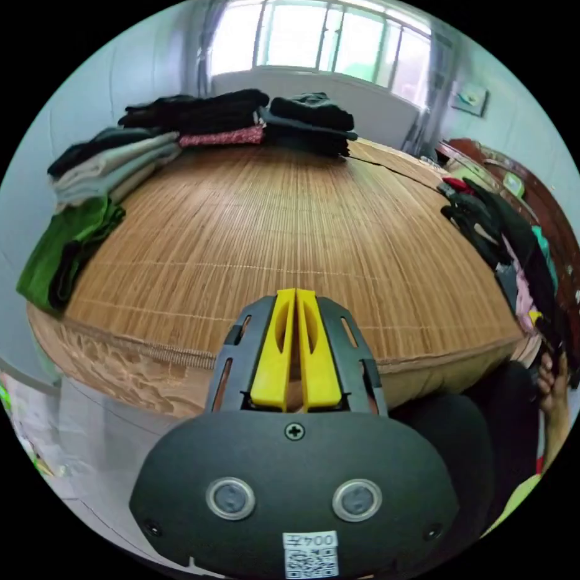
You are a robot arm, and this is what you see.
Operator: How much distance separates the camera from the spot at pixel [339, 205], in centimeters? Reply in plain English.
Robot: The distance between the lens and the spot at pixel [339, 205] is 36.7 centimeters.
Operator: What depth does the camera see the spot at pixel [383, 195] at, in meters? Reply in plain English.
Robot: From where the picture was taken, the spot at pixel [383, 195] is about 0.455 meters away.
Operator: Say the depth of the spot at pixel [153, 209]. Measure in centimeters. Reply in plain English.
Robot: The range from the camera to the spot at pixel [153, 209] is 30.8 centimeters.
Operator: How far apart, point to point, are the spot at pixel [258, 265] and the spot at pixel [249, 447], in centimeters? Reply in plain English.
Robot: The actual distance between the spot at pixel [258, 265] and the spot at pixel [249, 447] is close to 22.1 centimeters.
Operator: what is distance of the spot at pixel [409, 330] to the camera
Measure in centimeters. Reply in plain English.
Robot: In camera coordinates, the spot at pixel [409, 330] has a depth of 20.8 centimeters.
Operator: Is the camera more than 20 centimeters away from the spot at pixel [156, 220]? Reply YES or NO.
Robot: YES.
